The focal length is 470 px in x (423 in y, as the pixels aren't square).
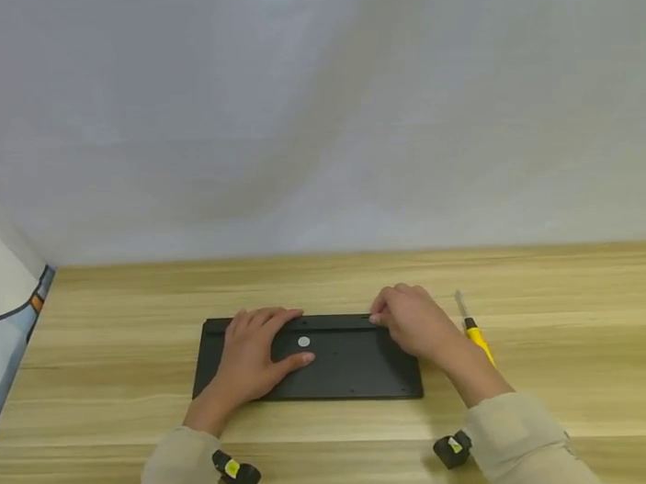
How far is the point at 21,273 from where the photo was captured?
64.0cm

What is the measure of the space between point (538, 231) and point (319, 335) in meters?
0.35

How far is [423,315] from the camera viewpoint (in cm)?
52.6

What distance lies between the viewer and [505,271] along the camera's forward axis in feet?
2.22

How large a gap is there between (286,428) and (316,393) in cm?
5.8

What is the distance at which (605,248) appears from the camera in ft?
2.29

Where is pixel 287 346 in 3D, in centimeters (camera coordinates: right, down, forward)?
(-4.8, 15.3, 61.4)

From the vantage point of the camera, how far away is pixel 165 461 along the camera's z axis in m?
0.42

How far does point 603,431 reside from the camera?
53.5cm

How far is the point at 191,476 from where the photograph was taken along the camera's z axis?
41.3 centimetres

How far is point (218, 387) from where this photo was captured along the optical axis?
51.0 centimetres

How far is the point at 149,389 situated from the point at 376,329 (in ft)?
1.01

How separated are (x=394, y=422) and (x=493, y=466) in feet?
0.47

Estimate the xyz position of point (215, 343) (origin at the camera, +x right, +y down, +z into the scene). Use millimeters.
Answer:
(-144, 150, 614)

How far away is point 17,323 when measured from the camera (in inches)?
24.86

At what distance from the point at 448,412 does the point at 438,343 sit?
0.384 ft

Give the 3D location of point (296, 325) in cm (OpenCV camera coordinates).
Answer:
(-3.5, 12.3, 61.4)

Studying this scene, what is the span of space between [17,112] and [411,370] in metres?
0.58
